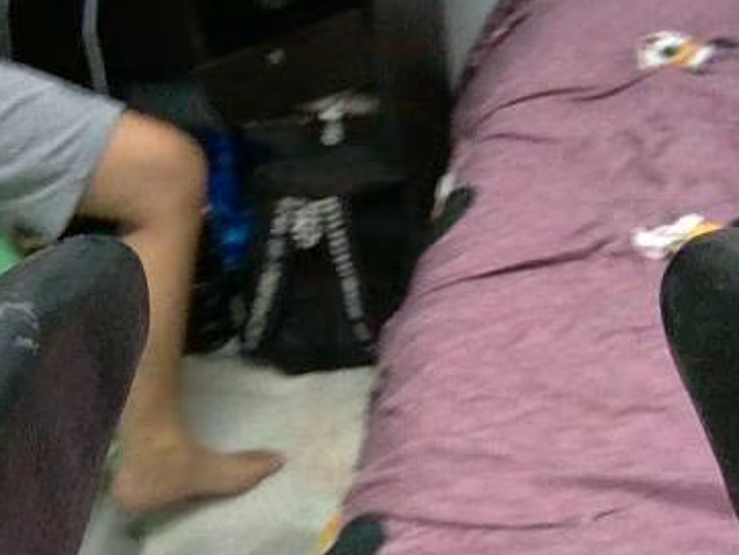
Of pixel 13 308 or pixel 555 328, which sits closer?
pixel 13 308

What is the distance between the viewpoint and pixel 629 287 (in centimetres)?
72.0

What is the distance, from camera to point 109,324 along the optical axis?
0.296 feet

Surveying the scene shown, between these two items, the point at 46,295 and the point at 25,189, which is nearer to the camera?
the point at 46,295

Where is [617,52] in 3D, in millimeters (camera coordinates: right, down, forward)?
(323, -294, 1082)

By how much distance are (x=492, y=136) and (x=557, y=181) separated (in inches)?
5.73

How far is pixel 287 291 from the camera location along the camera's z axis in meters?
1.230

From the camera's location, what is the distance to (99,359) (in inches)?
3.41

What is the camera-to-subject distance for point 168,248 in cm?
99.5

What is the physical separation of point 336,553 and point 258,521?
1.755 feet

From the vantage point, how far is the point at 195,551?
3.454 feet

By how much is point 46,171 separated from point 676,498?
28.21 inches

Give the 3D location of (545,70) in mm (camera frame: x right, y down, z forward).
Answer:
(228, -268, 1076)

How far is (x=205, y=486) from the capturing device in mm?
1059

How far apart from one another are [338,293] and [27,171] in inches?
18.75

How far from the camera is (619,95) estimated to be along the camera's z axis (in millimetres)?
1017

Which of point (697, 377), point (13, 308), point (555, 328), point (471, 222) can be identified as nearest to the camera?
point (13, 308)

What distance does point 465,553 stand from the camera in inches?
20.54

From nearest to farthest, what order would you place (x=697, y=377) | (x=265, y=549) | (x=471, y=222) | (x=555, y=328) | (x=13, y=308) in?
(x=13, y=308), (x=697, y=377), (x=555, y=328), (x=471, y=222), (x=265, y=549)

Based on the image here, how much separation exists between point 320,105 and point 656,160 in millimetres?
499

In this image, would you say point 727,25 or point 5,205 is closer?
point 5,205

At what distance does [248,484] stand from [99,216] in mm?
395

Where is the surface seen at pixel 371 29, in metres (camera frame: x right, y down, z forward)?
(0.002, -0.331, 1.102)
